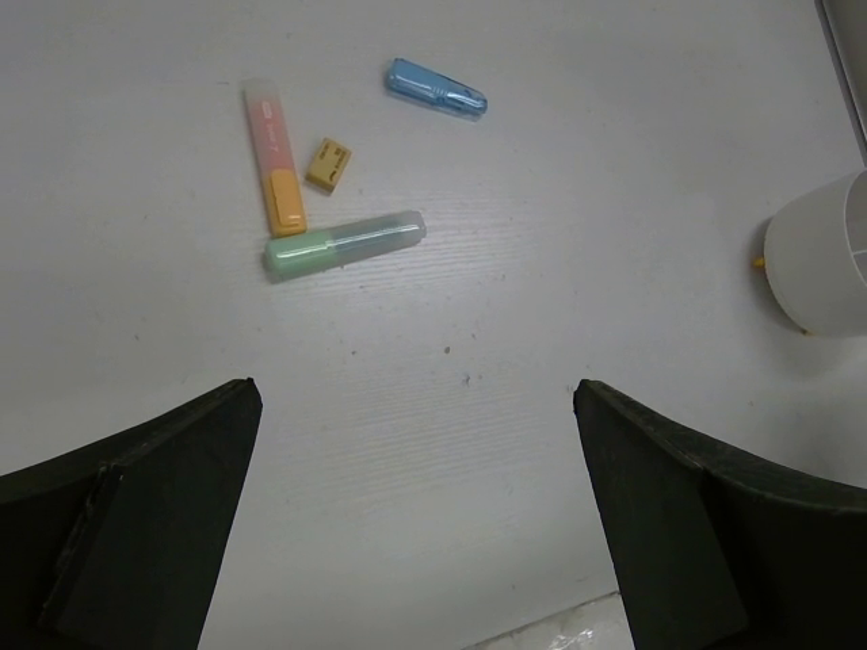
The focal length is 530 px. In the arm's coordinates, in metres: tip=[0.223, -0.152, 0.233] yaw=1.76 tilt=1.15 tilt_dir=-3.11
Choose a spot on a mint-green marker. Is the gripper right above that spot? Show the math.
Mint-green marker: at (314, 251)
Where the gripper would land: (320, 430)
Error right in the picture ≈ -0.011 m
Error up in the picture ≈ 0.119 m
Picture right, in the arm's axes = (cos(yaw), sin(yaw)) = (cos(1.76), sin(1.76)) = (-0.188, 0.982)
Picture up, in the arm's axes = (-sin(yaw), cos(yaw)) = (-0.982, -0.188)
Move = error right × picture right + error up × picture up = -0.011 × (-0.188, 0.982) + 0.119 × (-0.982, -0.188) = (-0.115, -0.033) m
New position = tip + move = (0.223, -0.152) + (-0.115, -0.033) = (0.108, -0.185) m
Distance to move = √((-0.115)² + (-0.033)²) = 0.120 m
Lined up (within 0.02 m)? 0.120 ≥ 0.02, so no
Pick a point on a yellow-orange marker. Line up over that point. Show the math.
Yellow-orange marker: at (287, 217)
Where the gripper would land: (320, 430)
Error right in the picture ≈ -0.031 m
Error up in the picture ≈ 0.142 m
Picture right, in the arm's axes = (cos(yaw), sin(yaw)) = (cos(1.76), sin(1.76)) = (-0.188, 0.982)
Picture up, in the arm's axes = (-sin(yaw), cos(yaw)) = (-0.982, -0.188)
Move = error right × picture right + error up × picture up = -0.031 × (-0.188, 0.982) + 0.142 × (-0.982, -0.188) = (-0.134, -0.057) m
New position = tip + move = (0.223, -0.152) + (-0.134, -0.057) = (0.089, -0.209) m
Distance to move = √((-0.134)² + (-0.057)²) = 0.146 m
Lined up before the move (within 0.02 m)? 0.146 ≥ 0.02, so no
